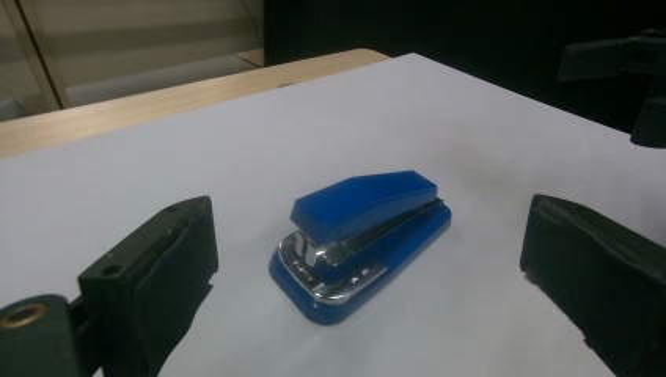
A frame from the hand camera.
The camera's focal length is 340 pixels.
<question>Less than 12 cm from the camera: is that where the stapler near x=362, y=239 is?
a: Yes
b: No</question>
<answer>b</answer>
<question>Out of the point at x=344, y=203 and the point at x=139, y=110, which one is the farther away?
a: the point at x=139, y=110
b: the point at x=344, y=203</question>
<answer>a</answer>
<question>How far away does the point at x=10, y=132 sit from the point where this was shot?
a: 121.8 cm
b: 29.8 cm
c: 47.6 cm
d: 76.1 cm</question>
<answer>b</answer>
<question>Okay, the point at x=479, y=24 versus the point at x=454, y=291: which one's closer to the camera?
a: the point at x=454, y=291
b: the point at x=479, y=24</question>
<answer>a</answer>
